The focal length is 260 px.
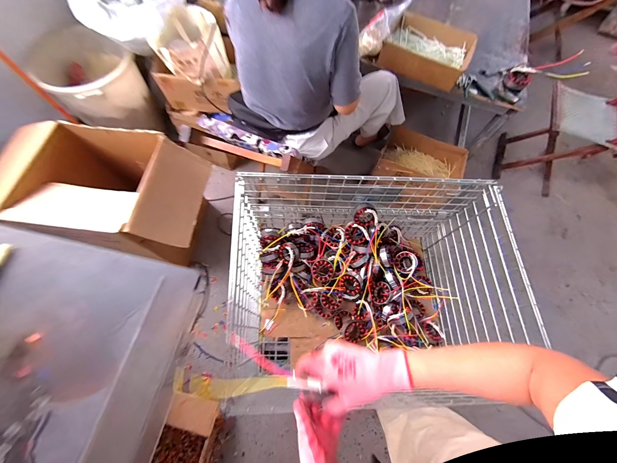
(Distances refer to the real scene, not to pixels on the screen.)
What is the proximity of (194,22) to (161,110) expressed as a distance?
54.2cm

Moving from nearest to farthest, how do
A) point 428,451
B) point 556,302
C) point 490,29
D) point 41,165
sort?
1. point 428,451
2. point 41,165
3. point 490,29
4. point 556,302

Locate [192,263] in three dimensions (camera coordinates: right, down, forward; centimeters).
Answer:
(-54.3, 15.1, 122.0)

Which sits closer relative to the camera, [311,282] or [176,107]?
[311,282]

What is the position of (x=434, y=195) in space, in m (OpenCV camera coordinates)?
(0.429, -0.123, 0.887)

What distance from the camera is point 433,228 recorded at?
1.102 metres

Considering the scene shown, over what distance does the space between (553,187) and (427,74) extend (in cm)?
109.1

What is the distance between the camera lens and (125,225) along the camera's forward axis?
812mm

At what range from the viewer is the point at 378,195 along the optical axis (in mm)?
888

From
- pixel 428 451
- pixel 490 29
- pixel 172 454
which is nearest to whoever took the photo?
pixel 428 451

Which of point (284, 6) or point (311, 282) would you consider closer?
point (284, 6)

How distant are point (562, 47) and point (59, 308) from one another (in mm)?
2957

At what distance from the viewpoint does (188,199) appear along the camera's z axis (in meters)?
0.976

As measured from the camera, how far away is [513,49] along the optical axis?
109.6cm

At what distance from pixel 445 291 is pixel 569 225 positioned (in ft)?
3.108

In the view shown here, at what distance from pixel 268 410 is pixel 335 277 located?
576 millimetres

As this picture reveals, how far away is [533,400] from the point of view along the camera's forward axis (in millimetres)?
321

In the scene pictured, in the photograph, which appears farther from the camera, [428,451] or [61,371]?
[428,451]

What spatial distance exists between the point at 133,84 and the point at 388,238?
1.354 meters

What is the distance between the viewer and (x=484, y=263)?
0.834m

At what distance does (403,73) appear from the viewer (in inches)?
40.26

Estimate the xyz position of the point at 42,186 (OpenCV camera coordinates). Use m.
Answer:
(-0.946, -0.160, 0.929)

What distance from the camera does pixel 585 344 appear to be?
1220 millimetres
